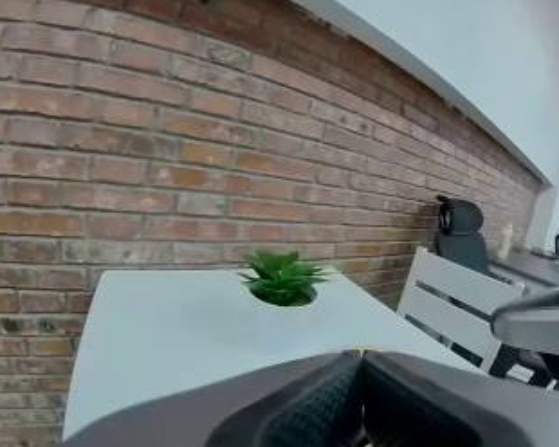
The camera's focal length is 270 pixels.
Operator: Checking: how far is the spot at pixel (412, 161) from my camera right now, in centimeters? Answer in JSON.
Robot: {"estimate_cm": 94.3}
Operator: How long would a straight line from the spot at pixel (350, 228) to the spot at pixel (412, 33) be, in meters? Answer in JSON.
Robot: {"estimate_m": 0.646}
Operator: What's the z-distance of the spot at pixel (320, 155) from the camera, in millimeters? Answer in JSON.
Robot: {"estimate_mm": 772}
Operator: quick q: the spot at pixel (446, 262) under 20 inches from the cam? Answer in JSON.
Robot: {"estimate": false}
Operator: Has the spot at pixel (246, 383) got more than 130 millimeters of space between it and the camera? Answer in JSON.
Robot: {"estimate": false}
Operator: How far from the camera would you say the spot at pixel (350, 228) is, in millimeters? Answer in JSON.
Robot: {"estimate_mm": 894}
